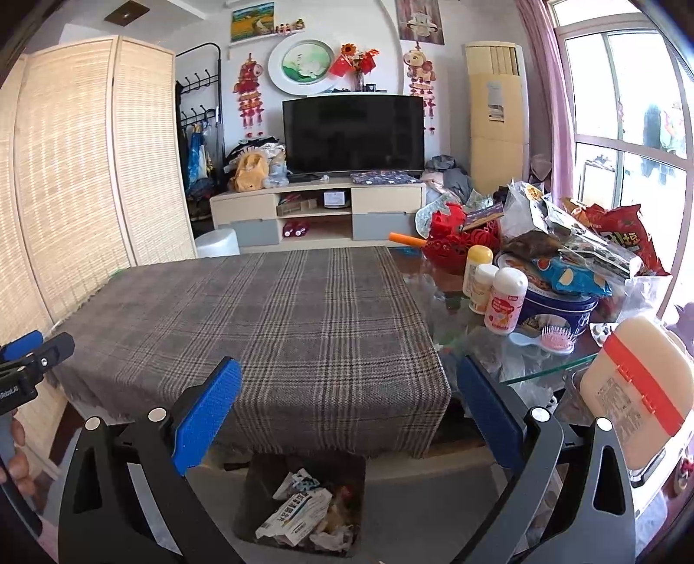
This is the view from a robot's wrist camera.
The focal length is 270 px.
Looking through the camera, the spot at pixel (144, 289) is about 23.7in away.
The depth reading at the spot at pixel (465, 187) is 68.1in.
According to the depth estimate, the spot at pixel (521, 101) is 47.8in from the camera.
